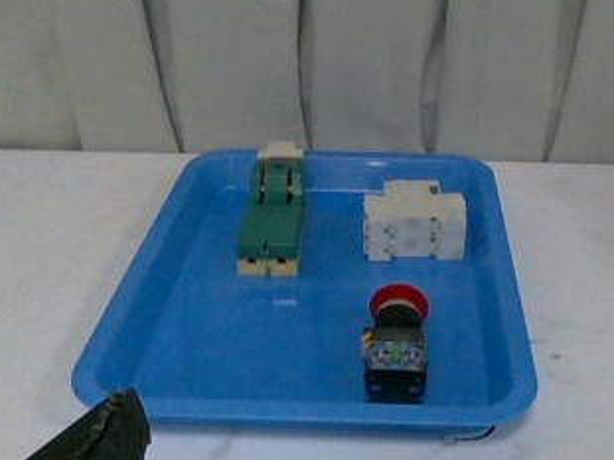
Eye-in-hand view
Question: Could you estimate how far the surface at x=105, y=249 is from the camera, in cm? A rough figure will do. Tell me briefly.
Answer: The z-distance from the camera to the surface at x=105, y=249 is 62 cm.

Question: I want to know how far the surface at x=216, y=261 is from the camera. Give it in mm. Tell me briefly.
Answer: The surface at x=216, y=261 sits 600 mm from the camera.

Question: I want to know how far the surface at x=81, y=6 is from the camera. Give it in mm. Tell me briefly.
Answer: The camera is separated from the surface at x=81, y=6 by 672 mm.

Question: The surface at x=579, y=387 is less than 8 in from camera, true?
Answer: no

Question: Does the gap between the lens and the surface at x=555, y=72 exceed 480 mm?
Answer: yes

